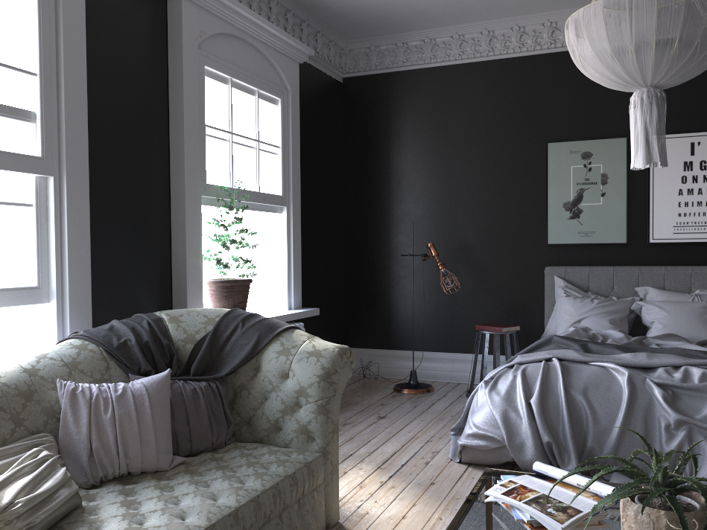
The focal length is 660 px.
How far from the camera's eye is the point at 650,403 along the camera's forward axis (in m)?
4.11

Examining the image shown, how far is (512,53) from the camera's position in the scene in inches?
277

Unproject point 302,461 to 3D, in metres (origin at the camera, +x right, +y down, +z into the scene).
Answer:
(-0.25, 0.97, 3.24)

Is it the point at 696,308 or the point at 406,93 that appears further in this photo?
the point at 406,93

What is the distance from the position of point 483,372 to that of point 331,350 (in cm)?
325

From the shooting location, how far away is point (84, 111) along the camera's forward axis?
3.92 m

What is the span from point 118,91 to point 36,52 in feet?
2.42

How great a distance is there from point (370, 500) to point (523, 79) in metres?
4.92

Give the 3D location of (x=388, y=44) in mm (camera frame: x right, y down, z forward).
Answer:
(397, -2501, 7519)

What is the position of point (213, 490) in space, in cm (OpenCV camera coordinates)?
(-59, 96, 279)

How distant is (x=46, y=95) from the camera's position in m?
3.70

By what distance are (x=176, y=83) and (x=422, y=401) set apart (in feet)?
12.0

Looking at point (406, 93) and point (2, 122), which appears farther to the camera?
point (406, 93)

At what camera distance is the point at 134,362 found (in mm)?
3418

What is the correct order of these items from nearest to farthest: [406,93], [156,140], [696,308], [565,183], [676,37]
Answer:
[676,37] < [156,140] < [696,308] < [565,183] < [406,93]

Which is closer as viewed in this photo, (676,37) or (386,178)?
(676,37)

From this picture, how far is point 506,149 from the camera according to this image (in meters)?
7.11

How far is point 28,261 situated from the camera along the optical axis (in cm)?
367

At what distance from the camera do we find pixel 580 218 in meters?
6.79

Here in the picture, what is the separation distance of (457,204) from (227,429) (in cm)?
453

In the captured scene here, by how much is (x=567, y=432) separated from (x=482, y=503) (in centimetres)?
200

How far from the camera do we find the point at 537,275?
7010mm

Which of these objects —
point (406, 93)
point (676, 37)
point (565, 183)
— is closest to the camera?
point (676, 37)
